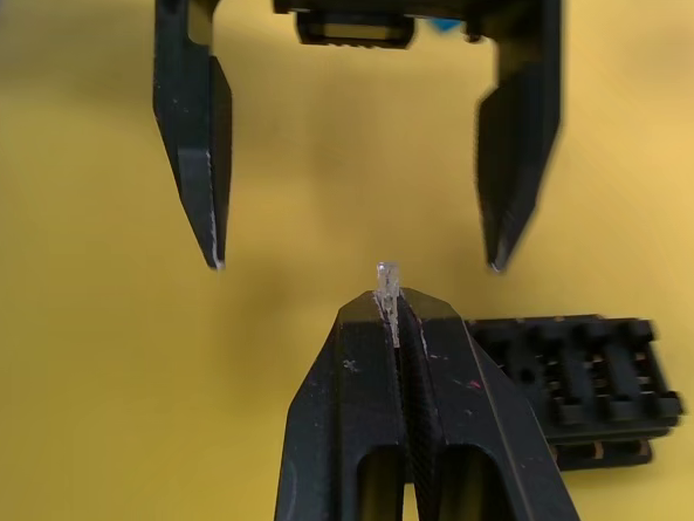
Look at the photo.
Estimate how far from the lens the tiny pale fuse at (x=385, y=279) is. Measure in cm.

10.2cm.

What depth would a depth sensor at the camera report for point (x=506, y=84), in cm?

13.0cm.

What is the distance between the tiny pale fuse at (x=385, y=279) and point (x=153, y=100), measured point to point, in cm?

7.5cm.

